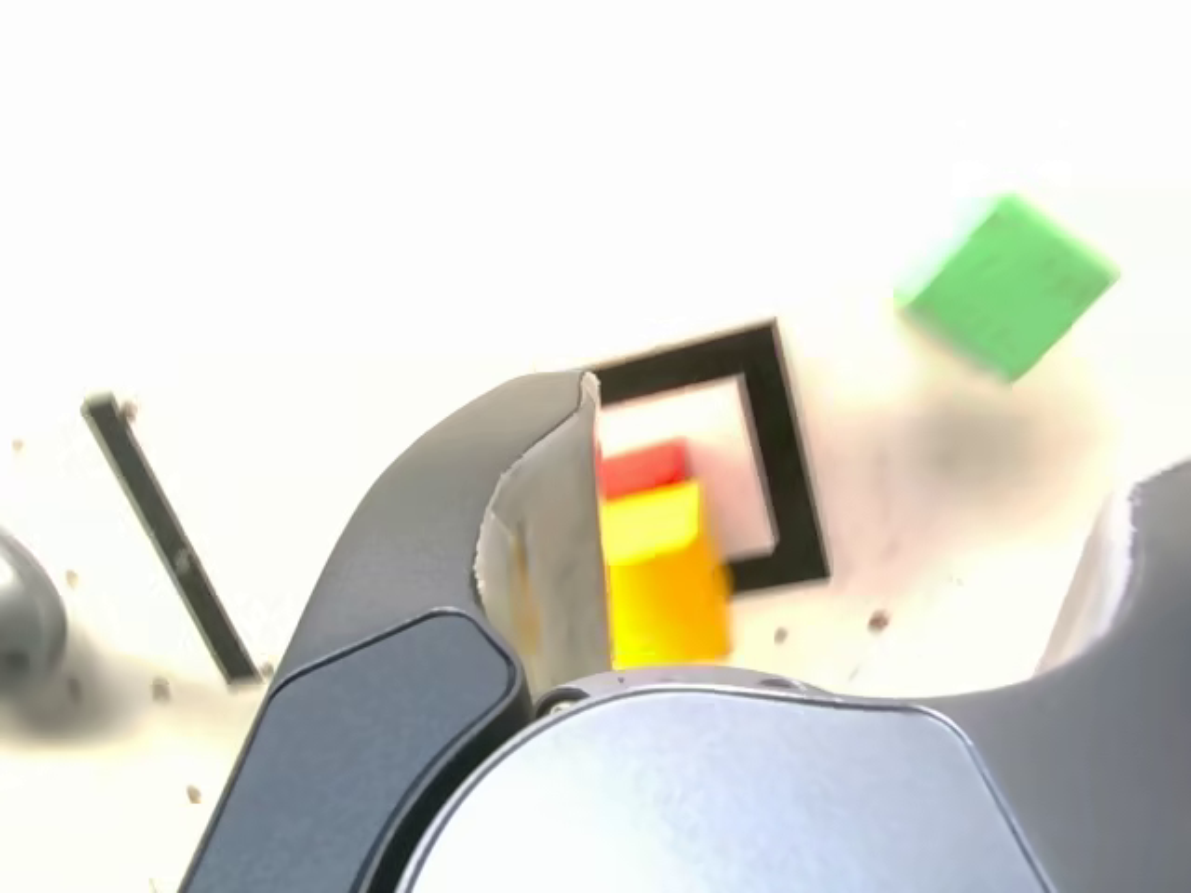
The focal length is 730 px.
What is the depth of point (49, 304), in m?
0.296
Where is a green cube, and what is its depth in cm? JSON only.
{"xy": [1018, 279], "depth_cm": 20.1}
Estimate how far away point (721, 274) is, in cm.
25.1
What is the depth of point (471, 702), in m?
0.065
